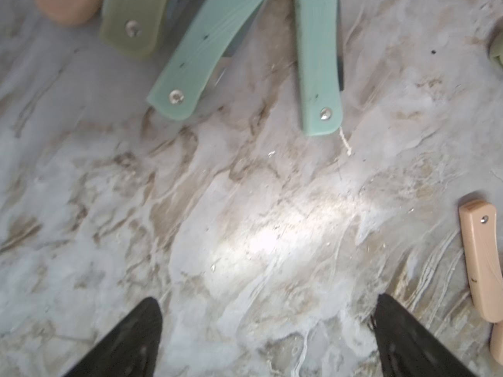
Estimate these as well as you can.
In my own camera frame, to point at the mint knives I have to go up.
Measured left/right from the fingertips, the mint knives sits 0.021 m to the left.
